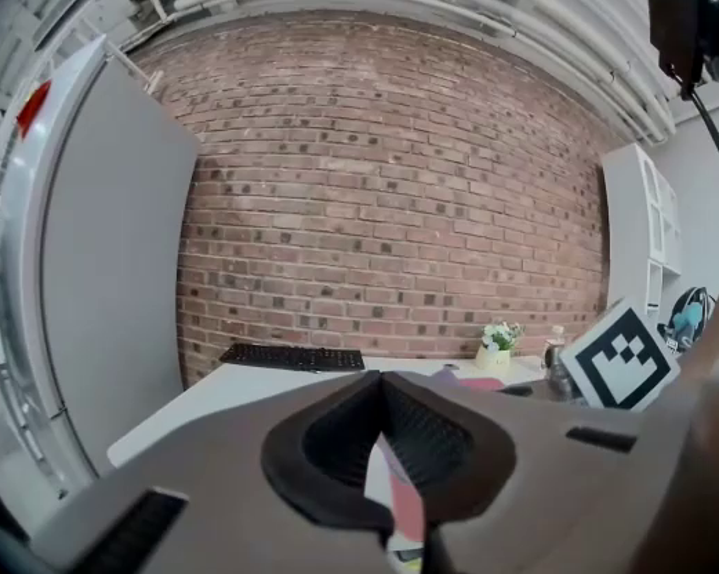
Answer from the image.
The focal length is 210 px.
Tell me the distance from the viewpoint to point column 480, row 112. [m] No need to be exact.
0.68
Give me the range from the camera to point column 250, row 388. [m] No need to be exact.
0.47
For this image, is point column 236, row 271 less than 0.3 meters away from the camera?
Nope
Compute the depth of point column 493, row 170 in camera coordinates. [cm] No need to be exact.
71
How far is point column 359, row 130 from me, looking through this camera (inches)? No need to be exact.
27
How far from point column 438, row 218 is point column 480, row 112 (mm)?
606
